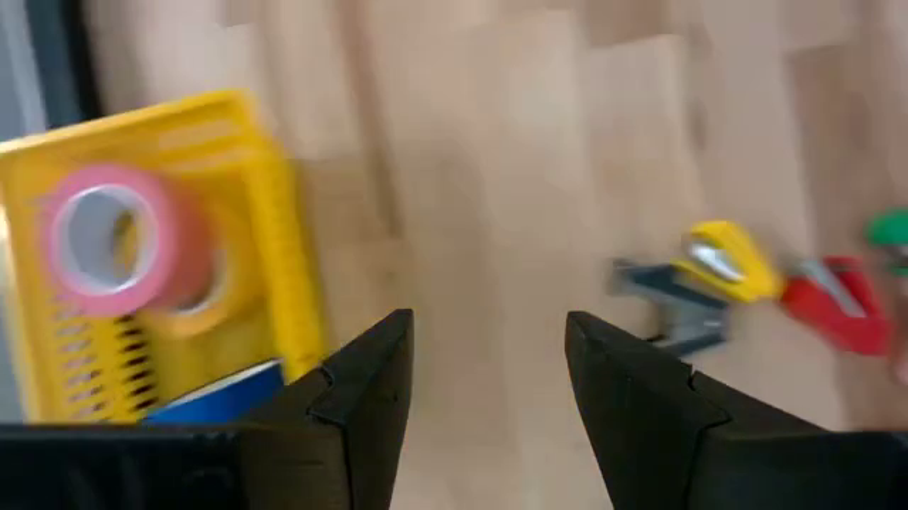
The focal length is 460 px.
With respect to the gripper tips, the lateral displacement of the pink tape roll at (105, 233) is 15 cm left.
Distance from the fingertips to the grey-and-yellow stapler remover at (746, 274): 13 cm.
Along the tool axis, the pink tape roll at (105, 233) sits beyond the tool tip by 7 cm.
